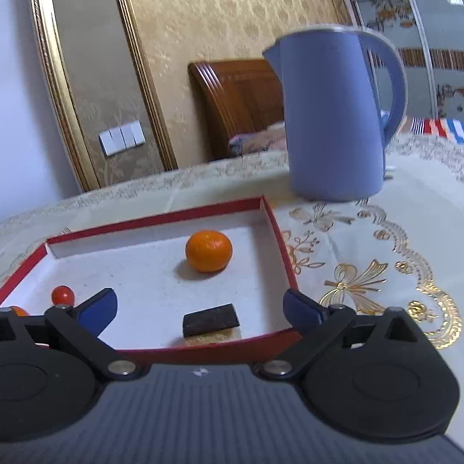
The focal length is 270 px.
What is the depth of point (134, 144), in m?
1.00
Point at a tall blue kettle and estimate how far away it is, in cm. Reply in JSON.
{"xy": [339, 137], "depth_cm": 28.6}
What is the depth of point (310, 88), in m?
0.28
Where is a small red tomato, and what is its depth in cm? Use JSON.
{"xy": [61, 295], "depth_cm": 24.0}
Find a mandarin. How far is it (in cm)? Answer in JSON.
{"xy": [208, 248], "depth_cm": 23.8}
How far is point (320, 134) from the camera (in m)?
0.30
